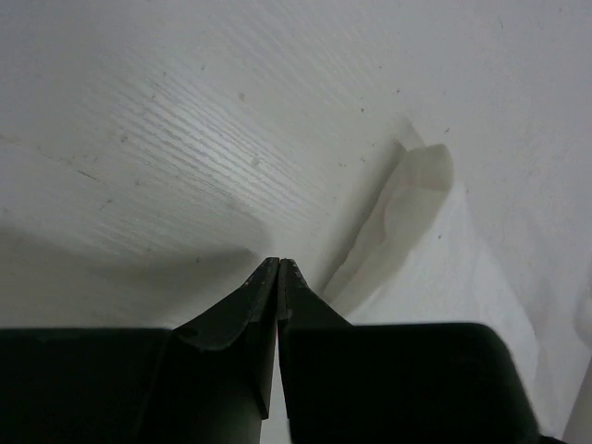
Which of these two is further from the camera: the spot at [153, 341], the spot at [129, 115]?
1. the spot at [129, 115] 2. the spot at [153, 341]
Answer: 1.
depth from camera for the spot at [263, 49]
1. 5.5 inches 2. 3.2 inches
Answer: 1.
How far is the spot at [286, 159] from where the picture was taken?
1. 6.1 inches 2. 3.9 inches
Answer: 1.
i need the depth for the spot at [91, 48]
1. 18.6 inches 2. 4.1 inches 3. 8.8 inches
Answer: 2.
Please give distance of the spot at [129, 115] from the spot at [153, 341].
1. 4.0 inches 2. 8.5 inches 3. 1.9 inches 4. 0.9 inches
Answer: 1.
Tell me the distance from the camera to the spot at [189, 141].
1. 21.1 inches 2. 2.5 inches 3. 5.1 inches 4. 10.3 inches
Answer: 3.
